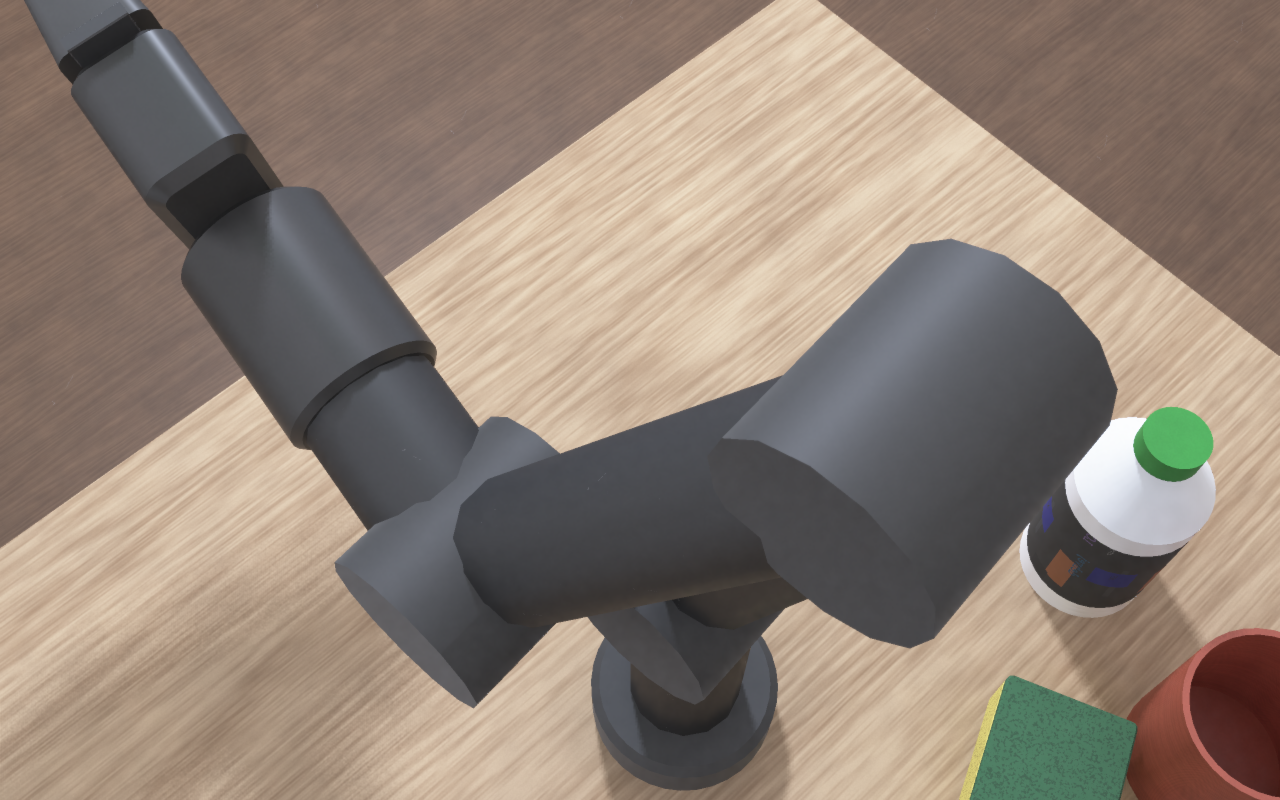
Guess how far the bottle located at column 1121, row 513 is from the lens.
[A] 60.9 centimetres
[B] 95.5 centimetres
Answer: [A]
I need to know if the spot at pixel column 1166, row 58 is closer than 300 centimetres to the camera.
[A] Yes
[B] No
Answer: [A]
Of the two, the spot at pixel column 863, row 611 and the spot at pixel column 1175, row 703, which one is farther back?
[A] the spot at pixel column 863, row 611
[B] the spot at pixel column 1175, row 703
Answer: [B]
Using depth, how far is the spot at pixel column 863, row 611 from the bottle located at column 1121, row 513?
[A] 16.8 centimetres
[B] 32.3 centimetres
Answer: [B]
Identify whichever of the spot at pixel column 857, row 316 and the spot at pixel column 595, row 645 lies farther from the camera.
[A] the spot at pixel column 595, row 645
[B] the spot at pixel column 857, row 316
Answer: [A]
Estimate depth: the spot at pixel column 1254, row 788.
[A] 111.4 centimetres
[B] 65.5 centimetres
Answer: [B]
